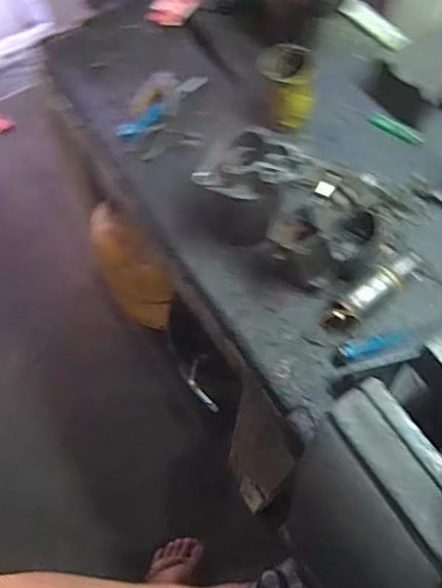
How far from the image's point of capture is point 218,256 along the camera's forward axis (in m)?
0.833

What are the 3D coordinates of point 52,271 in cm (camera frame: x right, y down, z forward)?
(-52.6, -6.9, 167.7)

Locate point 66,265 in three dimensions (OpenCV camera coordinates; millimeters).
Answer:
(-478, -86, 1663)

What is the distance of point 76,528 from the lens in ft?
4.620

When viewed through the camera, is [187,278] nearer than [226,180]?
No

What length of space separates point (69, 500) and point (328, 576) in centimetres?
113.1

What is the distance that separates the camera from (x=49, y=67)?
1077mm

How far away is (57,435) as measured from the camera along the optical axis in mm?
1507

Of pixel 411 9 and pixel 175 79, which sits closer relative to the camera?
pixel 175 79

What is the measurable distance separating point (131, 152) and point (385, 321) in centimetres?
50.0

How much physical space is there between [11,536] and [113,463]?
318 millimetres

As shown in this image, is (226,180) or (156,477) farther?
(156,477)

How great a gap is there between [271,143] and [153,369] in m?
0.944

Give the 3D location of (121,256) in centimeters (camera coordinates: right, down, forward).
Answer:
(-22.5, -8.3, 122.1)

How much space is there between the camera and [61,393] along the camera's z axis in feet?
5.050

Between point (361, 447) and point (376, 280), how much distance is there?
36.7 cm

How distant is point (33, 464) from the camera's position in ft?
4.867

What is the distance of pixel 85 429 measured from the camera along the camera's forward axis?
59.42 inches

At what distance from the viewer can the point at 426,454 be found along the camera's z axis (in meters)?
0.427

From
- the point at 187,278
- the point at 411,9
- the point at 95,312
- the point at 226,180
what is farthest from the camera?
the point at 95,312

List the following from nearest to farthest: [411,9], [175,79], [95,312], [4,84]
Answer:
[175,79]
[411,9]
[95,312]
[4,84]

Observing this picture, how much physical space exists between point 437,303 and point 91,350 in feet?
3.418

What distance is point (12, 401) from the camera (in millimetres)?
1533
